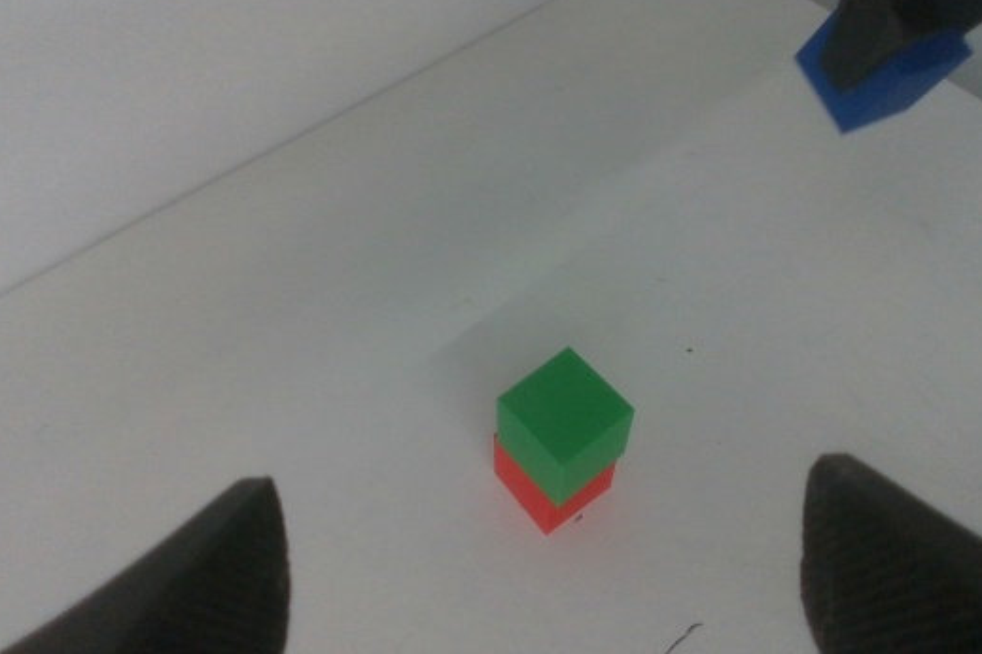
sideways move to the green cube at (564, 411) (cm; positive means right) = +1.6
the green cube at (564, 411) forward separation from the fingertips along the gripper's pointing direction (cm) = 27.7
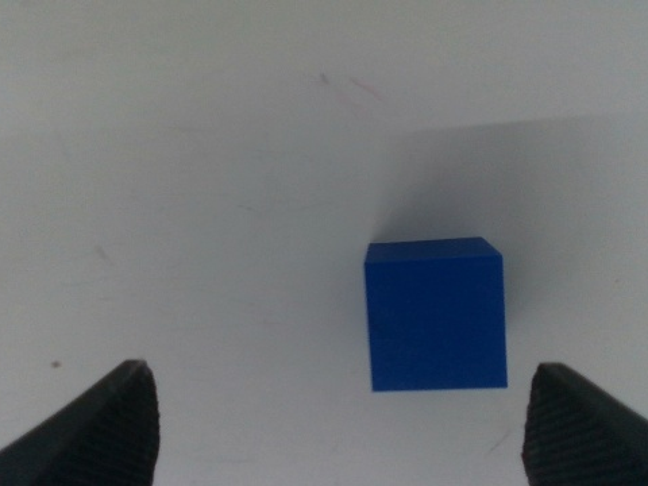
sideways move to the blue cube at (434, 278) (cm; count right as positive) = +3.7
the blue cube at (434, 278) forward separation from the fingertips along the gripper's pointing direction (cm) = 9.8
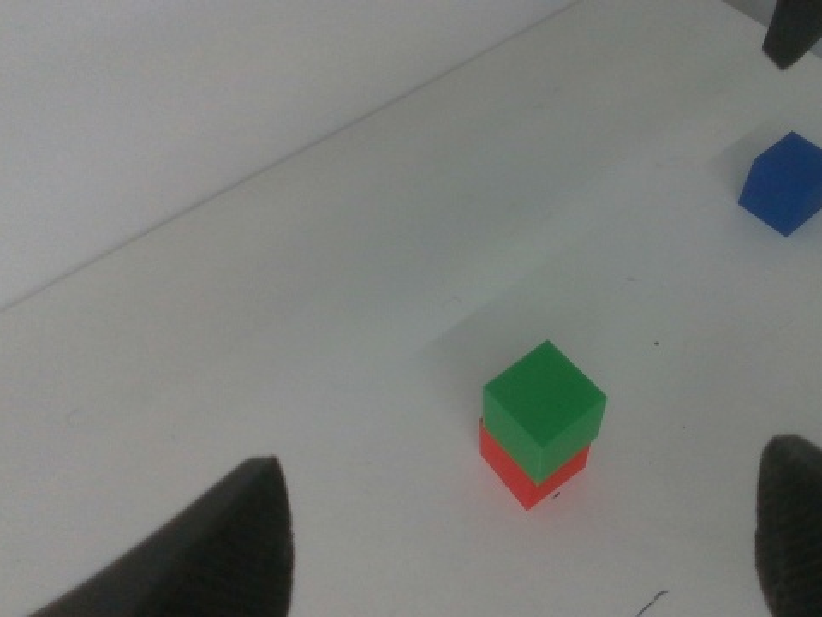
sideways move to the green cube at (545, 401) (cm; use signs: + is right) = +1.8
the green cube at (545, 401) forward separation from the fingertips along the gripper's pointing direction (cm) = 27.3
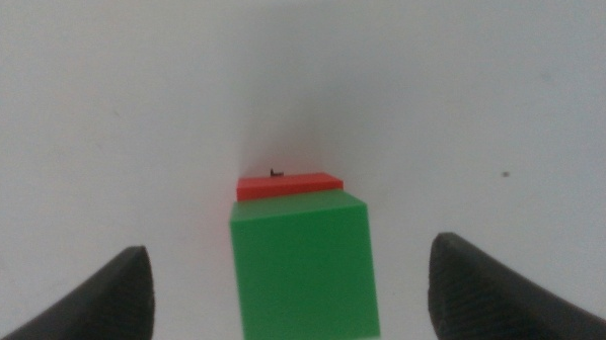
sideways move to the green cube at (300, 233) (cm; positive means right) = +0.2
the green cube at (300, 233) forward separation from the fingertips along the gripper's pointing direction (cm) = 2.5
